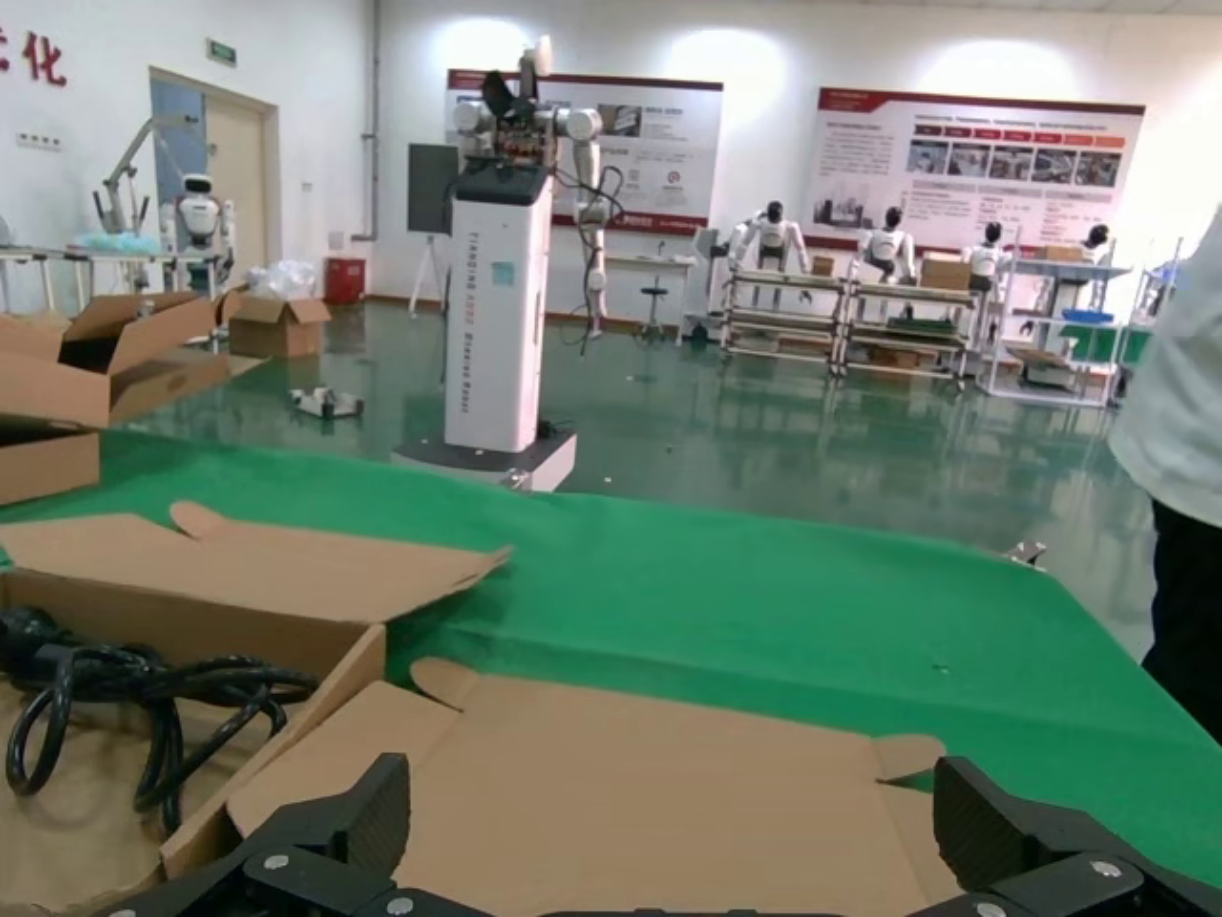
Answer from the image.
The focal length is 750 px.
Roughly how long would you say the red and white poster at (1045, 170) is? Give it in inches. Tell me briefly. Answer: Estimated 98.1 inches.
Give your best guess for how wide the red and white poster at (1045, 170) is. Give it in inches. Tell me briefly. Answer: Best guess: 46.3 inches.
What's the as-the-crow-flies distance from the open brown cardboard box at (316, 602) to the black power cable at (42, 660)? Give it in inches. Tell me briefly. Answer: About 5.5 inches, straight-line.
